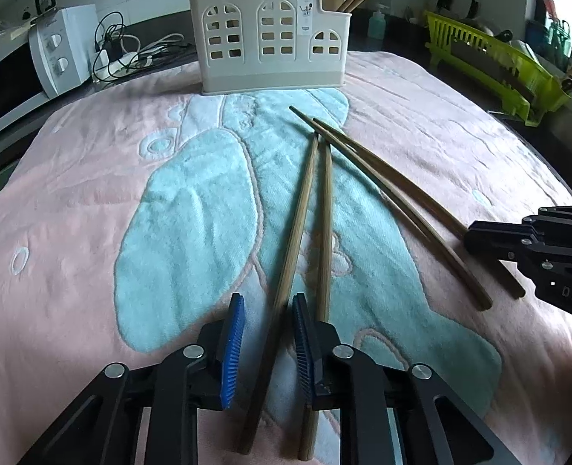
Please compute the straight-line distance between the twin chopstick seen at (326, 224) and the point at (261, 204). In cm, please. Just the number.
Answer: 4.4
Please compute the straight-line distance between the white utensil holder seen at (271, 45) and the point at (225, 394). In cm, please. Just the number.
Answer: 32.7
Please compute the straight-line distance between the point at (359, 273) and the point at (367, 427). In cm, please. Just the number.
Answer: 10.0
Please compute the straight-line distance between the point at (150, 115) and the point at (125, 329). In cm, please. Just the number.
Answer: 25.2
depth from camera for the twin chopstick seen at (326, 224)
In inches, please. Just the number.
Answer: 6.3
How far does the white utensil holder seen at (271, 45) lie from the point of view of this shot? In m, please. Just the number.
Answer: 0.253
